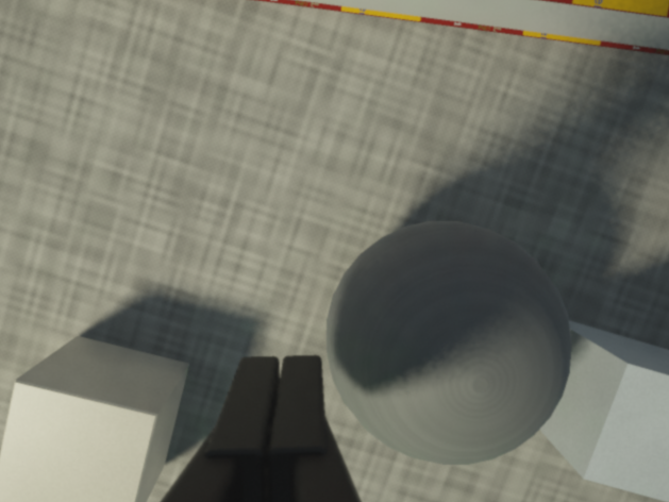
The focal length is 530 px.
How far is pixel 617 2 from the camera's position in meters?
0.140

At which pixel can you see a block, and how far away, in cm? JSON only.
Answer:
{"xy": [87, 435], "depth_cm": 14.4}

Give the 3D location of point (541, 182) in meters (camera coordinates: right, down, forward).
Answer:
(0.070, -0.023, 0.180)

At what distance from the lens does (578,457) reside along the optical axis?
0.147 meters

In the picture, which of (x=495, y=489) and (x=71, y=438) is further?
(x=495, y=489)

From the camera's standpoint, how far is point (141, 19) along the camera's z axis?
0.544ft

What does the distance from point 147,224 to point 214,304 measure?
0.035 metres

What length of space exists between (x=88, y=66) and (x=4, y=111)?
31mm

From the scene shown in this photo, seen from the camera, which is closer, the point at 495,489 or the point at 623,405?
the point at 623,405

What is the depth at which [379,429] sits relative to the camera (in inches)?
5.25

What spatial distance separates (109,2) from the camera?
16.4cm

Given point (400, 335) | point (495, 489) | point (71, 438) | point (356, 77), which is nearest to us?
point (400, 335)

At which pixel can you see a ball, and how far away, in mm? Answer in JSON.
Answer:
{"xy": [449, 342], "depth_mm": 119}

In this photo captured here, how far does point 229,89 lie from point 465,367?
0.114 metres

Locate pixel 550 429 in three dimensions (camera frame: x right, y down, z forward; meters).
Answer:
(0.066, 0.054, 0.164)

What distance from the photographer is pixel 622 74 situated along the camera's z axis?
17.6 cm

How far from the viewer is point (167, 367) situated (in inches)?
6.89

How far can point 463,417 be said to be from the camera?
0.121m

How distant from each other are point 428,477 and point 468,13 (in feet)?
0.521
